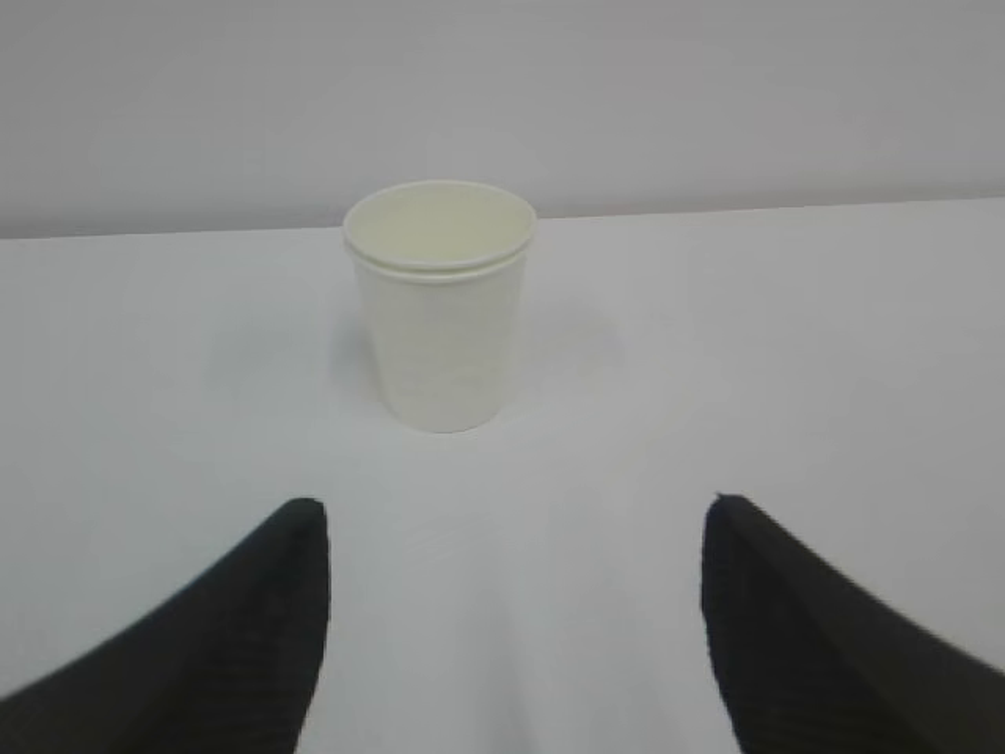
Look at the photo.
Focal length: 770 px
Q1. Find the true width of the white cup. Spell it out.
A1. Two inches.

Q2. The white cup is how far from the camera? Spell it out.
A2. Twelve inches.

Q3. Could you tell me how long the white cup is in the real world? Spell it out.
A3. Four inches.

